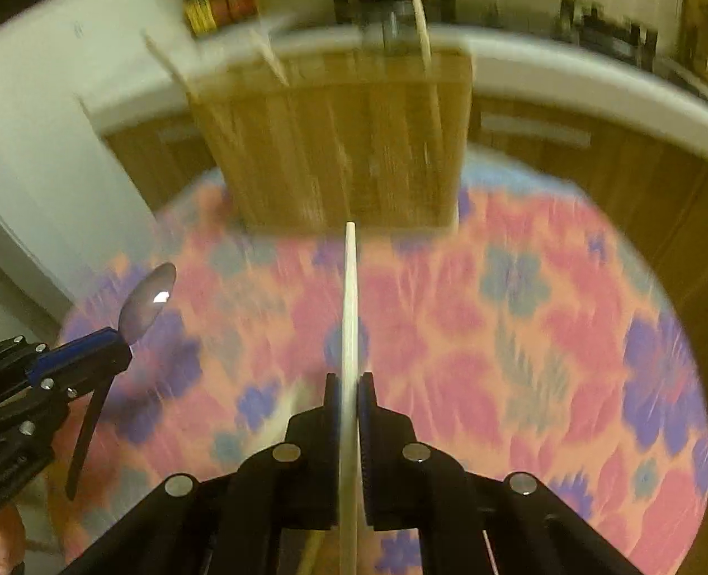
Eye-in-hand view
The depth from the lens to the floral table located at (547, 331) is 0.217 m.
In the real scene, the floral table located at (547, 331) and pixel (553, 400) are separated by 0.051 m, point to point.
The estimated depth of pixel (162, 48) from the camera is 0.529 m.
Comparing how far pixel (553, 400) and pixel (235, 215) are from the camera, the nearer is pixel (553, 400).
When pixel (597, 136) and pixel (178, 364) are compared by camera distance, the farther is pixel (597, 136).
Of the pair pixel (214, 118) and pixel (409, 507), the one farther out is pixel (214, 118).
